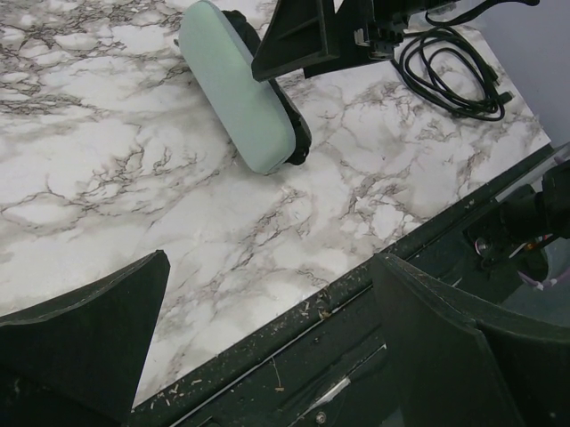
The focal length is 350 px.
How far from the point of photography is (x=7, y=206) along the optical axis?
1.007ft

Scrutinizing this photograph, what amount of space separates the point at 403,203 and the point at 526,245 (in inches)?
9.53

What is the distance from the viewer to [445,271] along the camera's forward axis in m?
0.47

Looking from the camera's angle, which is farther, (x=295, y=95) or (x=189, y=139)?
(x=295, y=95)

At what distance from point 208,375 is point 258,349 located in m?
0.05

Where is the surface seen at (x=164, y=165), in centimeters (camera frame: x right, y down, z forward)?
(-13.2, -5.6, 37.2)

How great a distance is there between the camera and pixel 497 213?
0.54 m

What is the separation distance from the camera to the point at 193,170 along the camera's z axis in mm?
383

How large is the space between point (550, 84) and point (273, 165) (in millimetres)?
654

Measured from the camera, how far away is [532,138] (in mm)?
658

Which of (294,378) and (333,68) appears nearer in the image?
(333,68)

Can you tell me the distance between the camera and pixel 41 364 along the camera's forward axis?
0.230ft

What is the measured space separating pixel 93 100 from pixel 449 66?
582 millimetres

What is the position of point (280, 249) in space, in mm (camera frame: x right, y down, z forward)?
(-7, 36, 394)

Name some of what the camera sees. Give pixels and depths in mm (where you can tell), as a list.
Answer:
- coiled black cable [445, 72]
- case [235, 89]: 340 mm

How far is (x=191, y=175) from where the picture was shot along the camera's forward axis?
1.247 ft

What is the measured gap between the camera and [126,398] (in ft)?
0.36

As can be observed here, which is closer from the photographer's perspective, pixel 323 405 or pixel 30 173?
pixel 30 173
